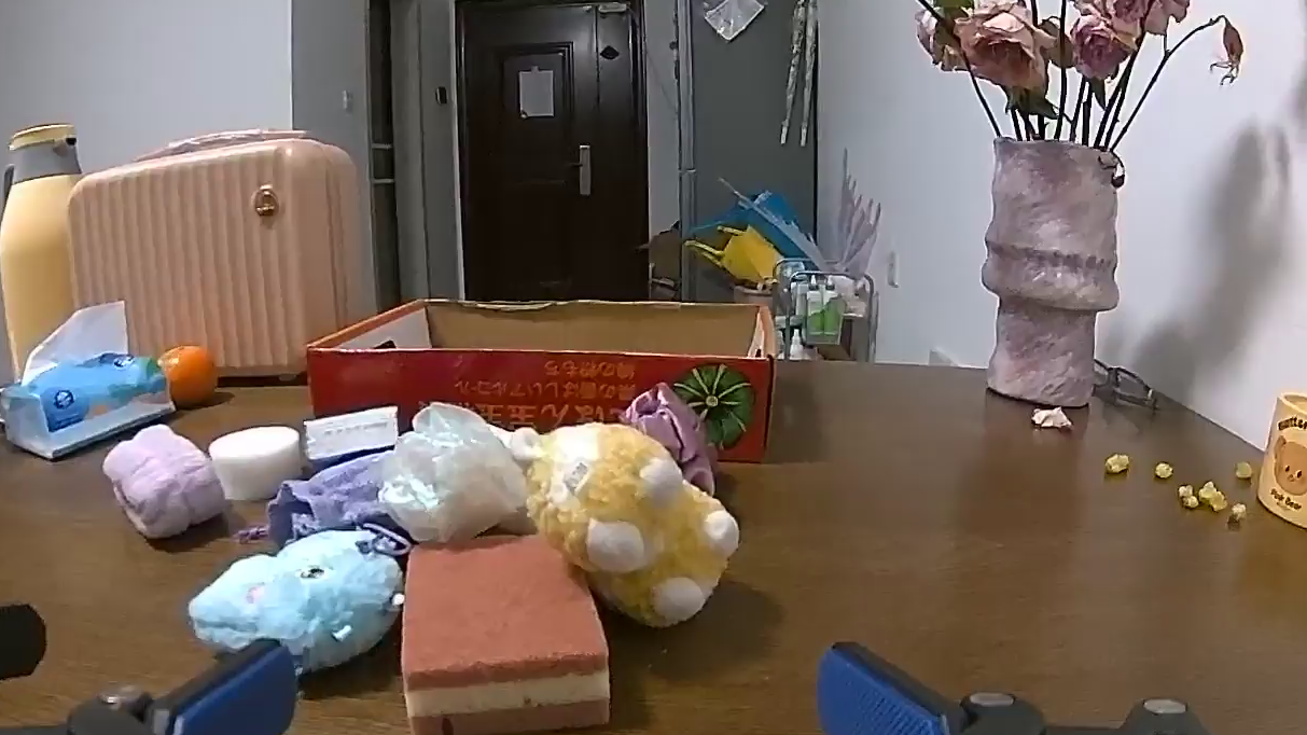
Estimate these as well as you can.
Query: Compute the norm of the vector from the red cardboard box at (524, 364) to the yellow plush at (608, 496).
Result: approx. 258 mm
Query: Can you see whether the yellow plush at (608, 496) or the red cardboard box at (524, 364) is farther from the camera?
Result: the red cardboard box
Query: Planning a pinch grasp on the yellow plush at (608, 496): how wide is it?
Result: approx. 51 mm
